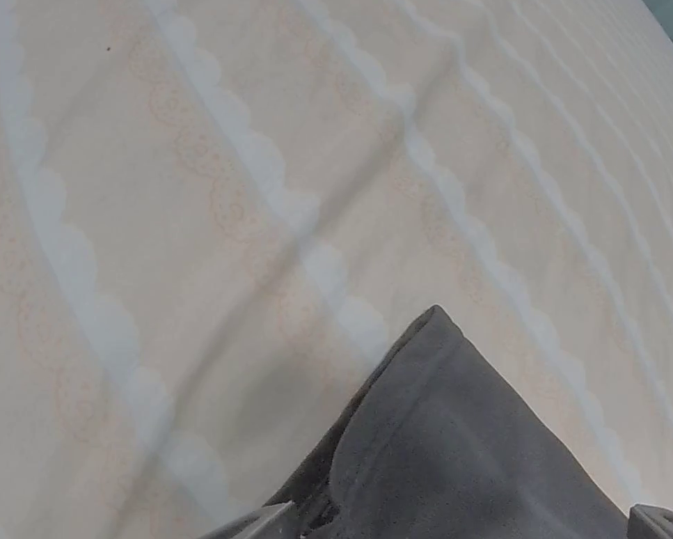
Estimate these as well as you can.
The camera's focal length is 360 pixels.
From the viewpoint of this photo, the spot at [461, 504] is twelve centimetres away.
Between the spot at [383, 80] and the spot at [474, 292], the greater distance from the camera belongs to the spot at [383, 80].
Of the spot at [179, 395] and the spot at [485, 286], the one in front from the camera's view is the spot at [179, 395].
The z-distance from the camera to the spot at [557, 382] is fifteen centimetres.
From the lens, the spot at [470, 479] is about twelve centimetres away.
